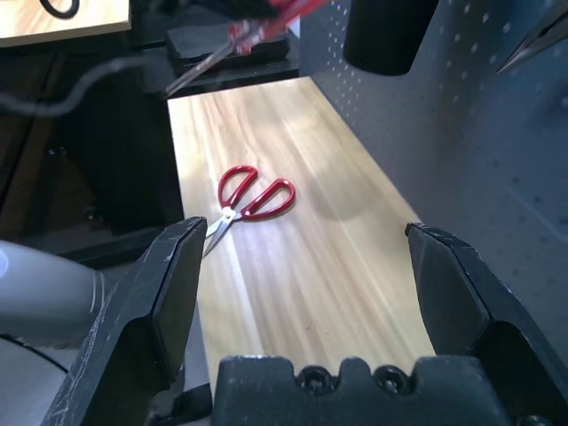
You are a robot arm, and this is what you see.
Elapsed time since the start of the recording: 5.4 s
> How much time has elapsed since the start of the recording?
5.4 s
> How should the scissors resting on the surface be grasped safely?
By the handles, avoiding the blades
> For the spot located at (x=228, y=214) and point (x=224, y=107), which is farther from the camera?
point (x=224, y=107)
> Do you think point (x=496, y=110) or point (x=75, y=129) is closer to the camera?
point (x=496, y=110)
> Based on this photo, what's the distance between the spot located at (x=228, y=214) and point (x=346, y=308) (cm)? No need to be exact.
19 cm
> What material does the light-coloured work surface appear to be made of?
Wood
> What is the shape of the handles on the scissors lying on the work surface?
The handles are elongated, rounded loops.
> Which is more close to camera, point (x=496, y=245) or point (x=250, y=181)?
point (x=496, y=245)
